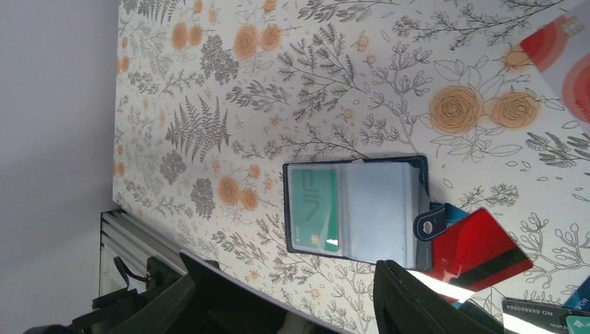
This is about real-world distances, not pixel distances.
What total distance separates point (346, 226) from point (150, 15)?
1.556 ft

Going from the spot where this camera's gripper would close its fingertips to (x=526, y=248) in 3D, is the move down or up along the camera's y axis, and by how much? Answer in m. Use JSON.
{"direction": "down", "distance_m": 0.026}

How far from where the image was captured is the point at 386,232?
0.273 meters

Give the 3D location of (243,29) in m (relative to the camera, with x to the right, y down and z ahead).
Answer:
(-0.066, -0.177, 0.376)

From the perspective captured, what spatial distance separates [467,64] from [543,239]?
0.144 m

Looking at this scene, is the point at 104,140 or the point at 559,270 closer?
the point at 559,270

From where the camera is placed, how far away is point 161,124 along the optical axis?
1.637 feet

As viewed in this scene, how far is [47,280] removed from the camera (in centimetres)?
60.2

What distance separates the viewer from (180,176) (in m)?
0.478

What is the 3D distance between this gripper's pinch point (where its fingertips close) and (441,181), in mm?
203

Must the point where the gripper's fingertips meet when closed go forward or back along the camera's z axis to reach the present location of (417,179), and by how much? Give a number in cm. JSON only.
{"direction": "forward", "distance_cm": 15.7}

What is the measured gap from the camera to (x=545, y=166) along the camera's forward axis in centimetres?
21.3

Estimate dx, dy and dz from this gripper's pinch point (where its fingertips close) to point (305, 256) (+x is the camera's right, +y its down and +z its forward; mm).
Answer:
(8, 66, 250)

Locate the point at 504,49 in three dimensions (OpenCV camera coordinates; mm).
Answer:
(157, -91, 222)

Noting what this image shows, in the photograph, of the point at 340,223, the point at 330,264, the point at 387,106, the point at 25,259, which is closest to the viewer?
the point at 387,106

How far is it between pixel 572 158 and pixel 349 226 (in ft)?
0.583

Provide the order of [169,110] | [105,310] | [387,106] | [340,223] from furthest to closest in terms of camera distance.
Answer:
1. [169,110]
2. [105,310]
3. [340,223]
4. [387,106]

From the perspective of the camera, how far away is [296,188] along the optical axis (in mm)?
328

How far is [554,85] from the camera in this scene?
208mm

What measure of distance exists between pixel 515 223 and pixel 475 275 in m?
0.053

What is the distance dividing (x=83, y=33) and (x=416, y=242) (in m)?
0.663

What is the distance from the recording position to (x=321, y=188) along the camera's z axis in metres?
0.311

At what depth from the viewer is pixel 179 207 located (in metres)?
0.486

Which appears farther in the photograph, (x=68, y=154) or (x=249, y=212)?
(x=68, y=154)

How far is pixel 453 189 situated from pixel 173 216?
1.391 feet

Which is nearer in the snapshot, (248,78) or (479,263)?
(479,263)

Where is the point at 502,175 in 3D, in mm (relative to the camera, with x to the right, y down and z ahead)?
(159, 5, 229)
